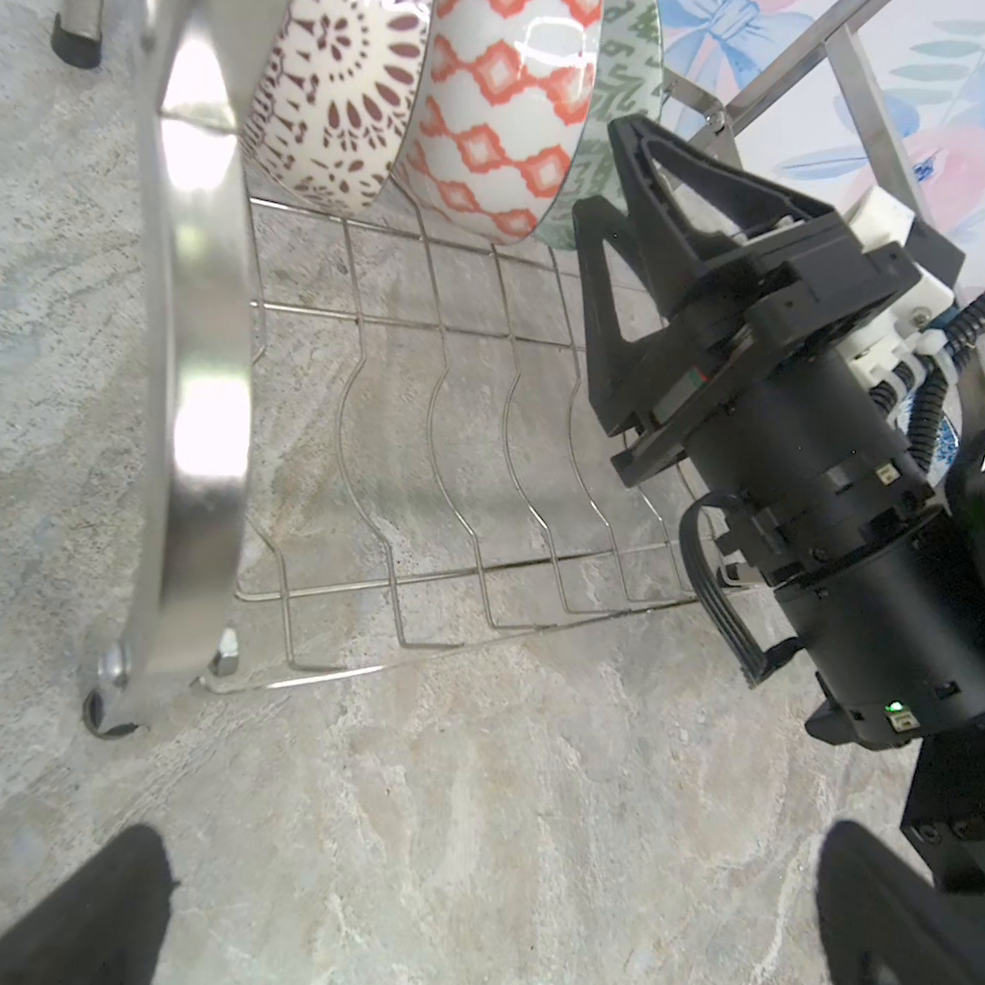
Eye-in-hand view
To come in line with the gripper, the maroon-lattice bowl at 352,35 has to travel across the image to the right.
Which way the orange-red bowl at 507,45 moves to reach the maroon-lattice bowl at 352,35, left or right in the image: left.
